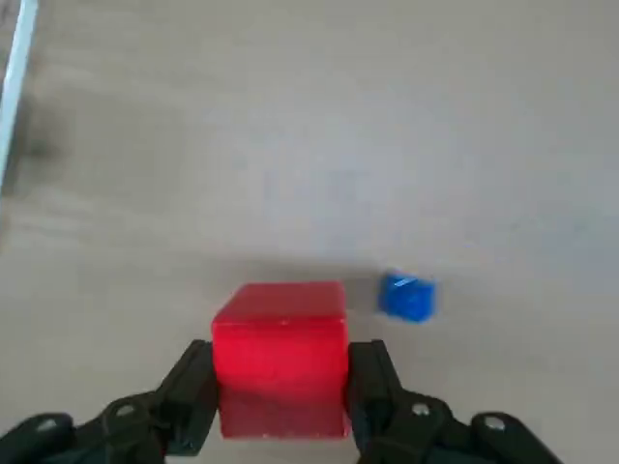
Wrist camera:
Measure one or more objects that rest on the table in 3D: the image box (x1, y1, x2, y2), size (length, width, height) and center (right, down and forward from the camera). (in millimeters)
1. blue cube: [378, 274, 435, 323], [35, 31, 47], [76, 50, 297] mm

